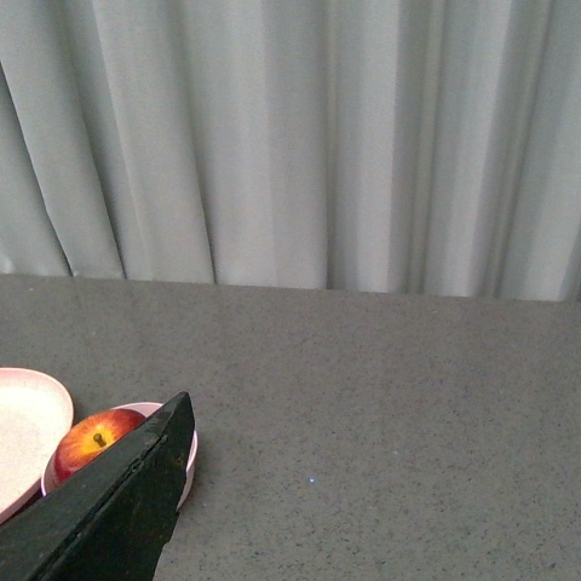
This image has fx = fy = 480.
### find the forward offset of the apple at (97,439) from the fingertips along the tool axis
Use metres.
0.186 m

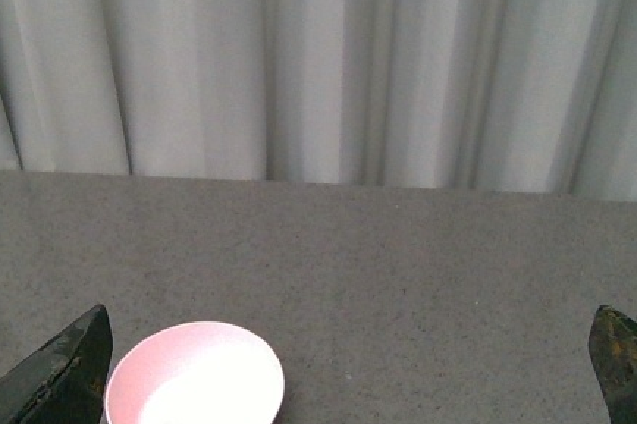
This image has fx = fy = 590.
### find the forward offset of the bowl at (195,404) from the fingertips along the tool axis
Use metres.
0.224 m

